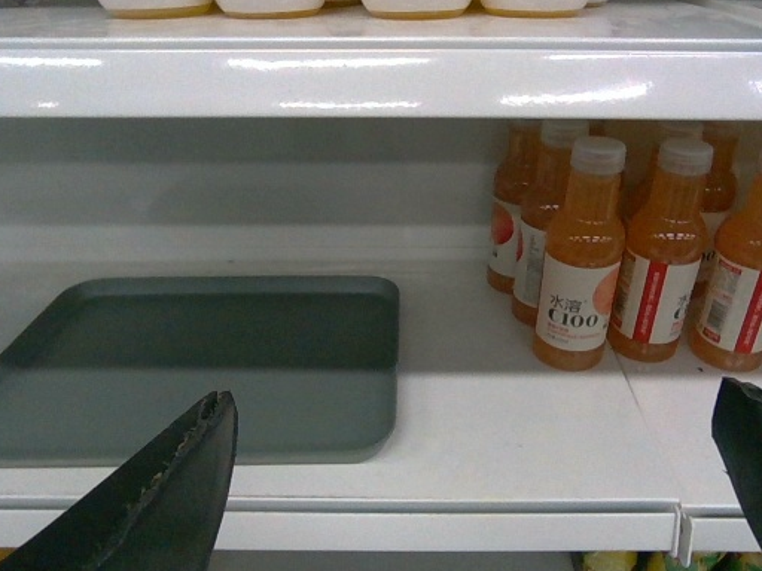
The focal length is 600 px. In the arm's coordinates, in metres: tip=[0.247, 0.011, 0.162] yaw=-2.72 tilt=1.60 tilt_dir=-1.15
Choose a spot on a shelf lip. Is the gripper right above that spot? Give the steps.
Shelf lip: at (378, 522)
Where the gripper would land: below the picture
Error right in the picture ~ -0.036 m
Error up in the picture ~ 0.185 m
Picture right, in the arm's axes = (cos(yaw), sin(yaw)) = (cos(-2.72), sin(-2.72)) = (-0.912, -0.409)
Picture up, in the arm's axes = (-sin(yaw), cos(yaw)) = (0.409, -0.912)
Move = error right * picture right + error up * picture up = -0.036 * (-0.912, -0.409) + 0.185 * (0.409, -0.912) = (0.108, -0.154) m
Target = tip + move = (0.247, 0.011) + (0.108, -0.154) = (0.355, -0.143) m
Distance to move = sqrt(0.108**2 + (-0.154)**2) = 0.188 m
Lined up (within 0.02 m)? 0.188 >= 0.02, so no
